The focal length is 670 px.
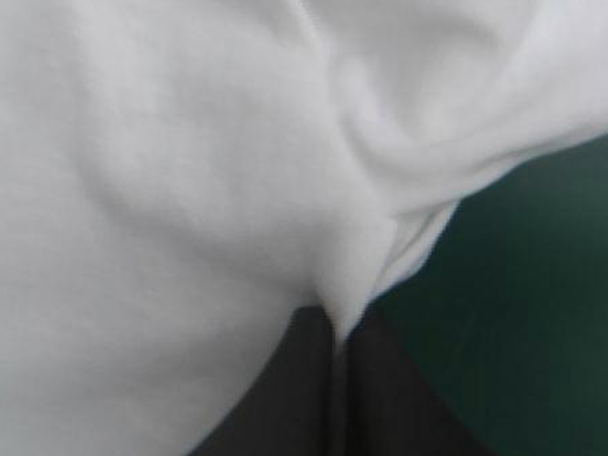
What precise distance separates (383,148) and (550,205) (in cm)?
3.5

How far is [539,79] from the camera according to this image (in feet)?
0.374

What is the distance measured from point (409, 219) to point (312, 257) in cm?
1.9

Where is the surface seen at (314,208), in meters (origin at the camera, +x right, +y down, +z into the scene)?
(0.002, -0.004, 0.120)

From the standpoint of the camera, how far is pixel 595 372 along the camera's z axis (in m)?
0.134

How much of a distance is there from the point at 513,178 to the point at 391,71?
0.104 feet

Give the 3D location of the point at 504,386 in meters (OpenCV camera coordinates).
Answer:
(0.041, 0.032, 0.138)

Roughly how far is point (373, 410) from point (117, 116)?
0.073 meters

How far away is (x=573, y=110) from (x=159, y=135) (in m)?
0.075

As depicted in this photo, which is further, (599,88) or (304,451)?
(599,88)

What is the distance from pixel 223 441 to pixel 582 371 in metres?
0.085

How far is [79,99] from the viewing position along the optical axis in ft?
0.412

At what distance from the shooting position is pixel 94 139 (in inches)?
4.97

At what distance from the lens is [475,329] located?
136mm

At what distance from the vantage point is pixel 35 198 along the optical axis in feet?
0.429

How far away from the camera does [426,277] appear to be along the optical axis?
0.134 metres

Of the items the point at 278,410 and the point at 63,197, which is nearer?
the point at 278,410

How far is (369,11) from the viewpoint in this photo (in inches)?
4.59

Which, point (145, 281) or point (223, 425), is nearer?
point (223, 425)

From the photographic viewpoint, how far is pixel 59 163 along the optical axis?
12.9cm

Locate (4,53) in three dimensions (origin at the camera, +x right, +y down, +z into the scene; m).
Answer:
(-0.056, -0.033, 0.127)
